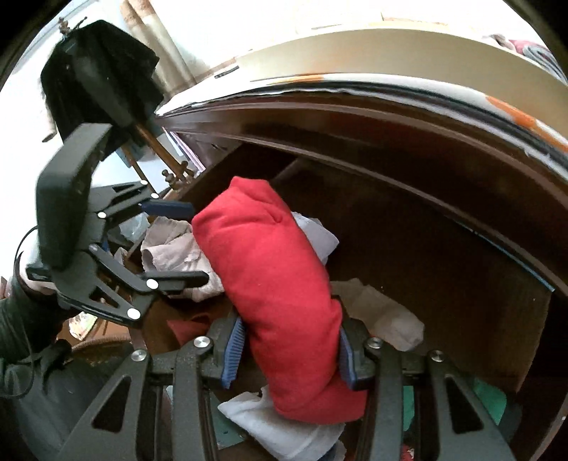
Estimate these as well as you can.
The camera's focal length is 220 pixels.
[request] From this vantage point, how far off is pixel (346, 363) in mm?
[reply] Around 73 mm.
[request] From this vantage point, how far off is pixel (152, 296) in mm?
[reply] Around 120 mm.
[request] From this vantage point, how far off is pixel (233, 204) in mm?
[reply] Around 98 mm.
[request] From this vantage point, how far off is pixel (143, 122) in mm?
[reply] Around 869 mm.
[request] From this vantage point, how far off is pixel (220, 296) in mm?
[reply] Around 247 mm.
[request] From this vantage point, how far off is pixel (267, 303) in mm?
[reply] Around 86 mm.
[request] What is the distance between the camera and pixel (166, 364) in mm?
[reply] Around 66 mm.
